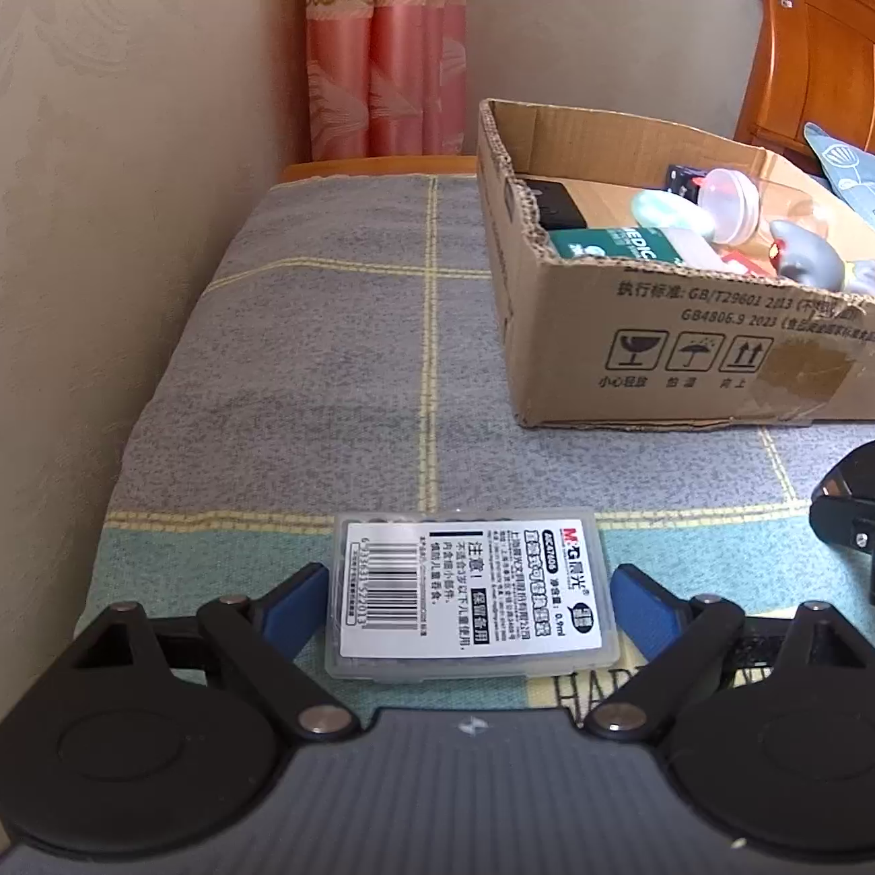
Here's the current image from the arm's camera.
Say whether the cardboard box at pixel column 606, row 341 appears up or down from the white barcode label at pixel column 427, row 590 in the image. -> Up.
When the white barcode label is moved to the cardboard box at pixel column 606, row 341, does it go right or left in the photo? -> Right.
